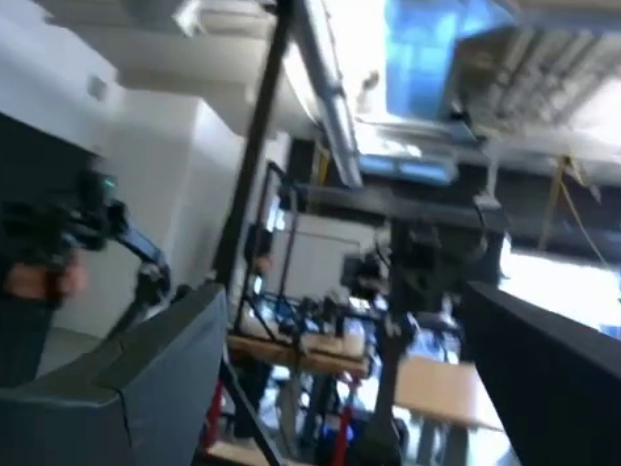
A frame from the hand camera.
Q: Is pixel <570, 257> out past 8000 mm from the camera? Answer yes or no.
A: No.
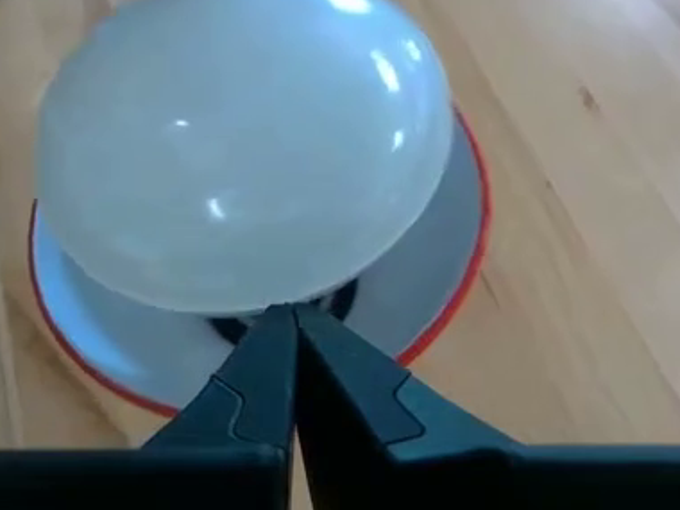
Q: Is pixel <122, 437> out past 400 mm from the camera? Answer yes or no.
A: No.
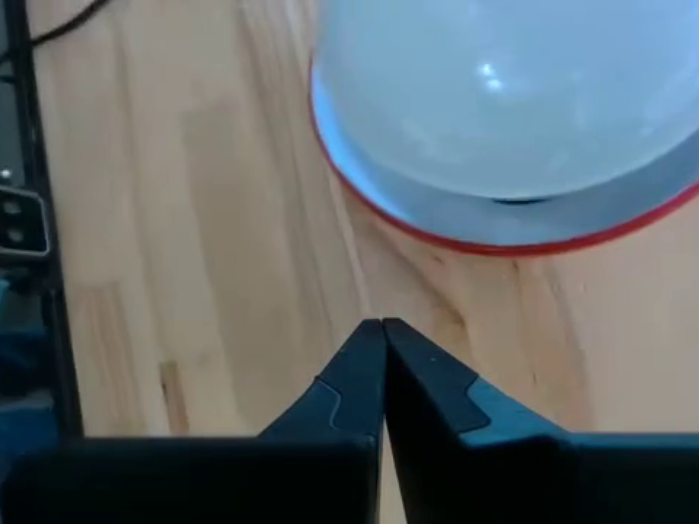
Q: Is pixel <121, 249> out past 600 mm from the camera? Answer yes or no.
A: No.
